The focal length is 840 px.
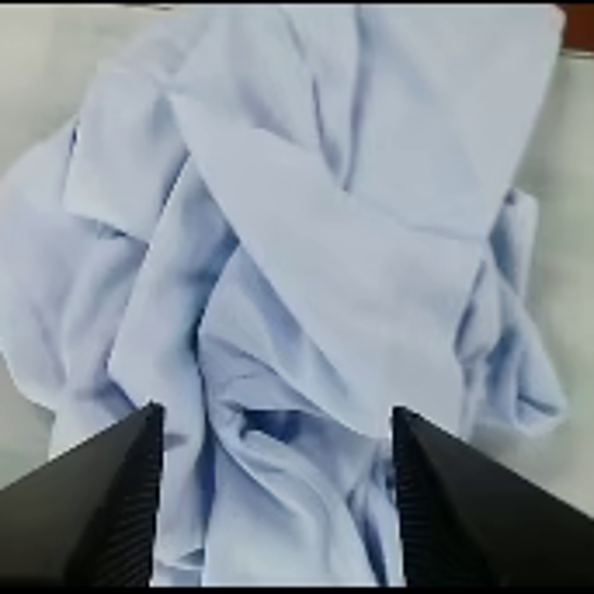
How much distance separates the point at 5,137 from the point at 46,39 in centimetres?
5.1

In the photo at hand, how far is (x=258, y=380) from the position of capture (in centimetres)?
30.4

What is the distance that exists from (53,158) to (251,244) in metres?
0.10

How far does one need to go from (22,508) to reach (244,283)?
0.22 meters

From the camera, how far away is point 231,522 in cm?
30.0

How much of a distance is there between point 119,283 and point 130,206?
1.18 inches

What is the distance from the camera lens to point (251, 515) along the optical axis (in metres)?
0.30

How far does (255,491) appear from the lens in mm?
300

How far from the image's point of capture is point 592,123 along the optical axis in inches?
14.27

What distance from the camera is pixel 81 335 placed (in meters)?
0.33

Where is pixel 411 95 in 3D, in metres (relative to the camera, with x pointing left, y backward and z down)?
(-0.045, -0.332, -0.080)

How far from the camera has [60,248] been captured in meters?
0.34

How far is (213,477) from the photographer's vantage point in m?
0.31

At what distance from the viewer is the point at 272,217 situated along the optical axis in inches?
12.06

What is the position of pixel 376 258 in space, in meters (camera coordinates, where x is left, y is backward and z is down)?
(-0.030, -0.309, -0.014)

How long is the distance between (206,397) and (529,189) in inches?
6.46

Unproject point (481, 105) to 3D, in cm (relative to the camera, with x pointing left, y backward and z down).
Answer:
(-7.3, -33.4, -7.6)

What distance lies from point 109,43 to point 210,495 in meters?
0.21
